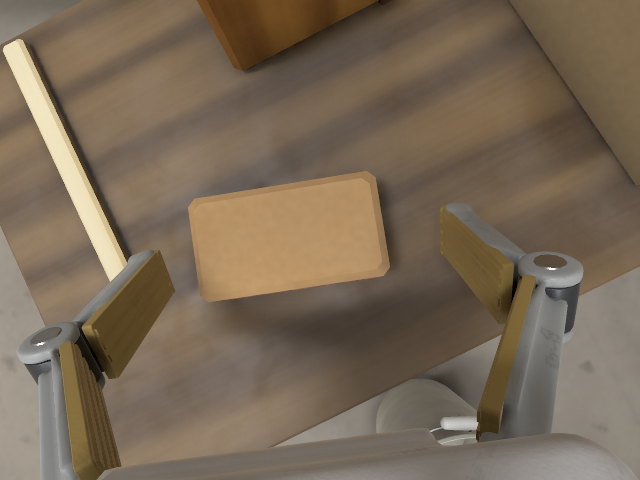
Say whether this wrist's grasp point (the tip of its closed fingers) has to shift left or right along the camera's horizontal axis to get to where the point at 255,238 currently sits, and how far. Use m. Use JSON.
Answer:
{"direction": "left", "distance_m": 0.024}

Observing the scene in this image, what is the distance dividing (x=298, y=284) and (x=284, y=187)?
0.166 ft

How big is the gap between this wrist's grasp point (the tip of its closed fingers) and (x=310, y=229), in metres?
0.02

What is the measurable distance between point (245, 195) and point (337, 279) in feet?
0.21

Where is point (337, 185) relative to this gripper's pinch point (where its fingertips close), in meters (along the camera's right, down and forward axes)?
(0.017, -0.034, 0.014)

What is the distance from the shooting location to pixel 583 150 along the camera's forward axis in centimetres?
21.1

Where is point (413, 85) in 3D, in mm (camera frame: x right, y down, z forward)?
(56, -92, 217)

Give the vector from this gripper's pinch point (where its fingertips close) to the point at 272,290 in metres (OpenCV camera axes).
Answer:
(-0.016, 0.019, 0.016)

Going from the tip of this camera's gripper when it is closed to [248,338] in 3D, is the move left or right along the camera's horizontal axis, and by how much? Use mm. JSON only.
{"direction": "left", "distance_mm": 34}

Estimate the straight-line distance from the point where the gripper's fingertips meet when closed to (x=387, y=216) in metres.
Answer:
0.07

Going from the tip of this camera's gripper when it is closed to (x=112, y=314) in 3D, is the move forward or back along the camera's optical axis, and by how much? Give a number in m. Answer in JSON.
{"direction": "back", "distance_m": 0.040}

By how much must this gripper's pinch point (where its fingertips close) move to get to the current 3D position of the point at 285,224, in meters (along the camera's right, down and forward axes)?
(-0.009, -0.015, 0.014)

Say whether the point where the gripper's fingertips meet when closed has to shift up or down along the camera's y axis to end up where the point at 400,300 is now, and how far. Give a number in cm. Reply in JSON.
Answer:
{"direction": "down", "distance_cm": 2.9}

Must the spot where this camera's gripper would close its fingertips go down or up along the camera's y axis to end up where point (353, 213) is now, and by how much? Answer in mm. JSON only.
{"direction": "up", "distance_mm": 20}

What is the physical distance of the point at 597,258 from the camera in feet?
0.68

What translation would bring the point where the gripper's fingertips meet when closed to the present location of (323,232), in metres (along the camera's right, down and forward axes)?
(0.010, -0.010, 0.013)

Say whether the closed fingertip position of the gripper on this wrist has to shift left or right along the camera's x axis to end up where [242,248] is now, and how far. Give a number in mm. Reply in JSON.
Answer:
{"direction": "left", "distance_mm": 31}

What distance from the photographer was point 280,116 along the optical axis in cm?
22.0

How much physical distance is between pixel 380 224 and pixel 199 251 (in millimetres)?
94

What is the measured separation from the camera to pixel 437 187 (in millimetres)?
214
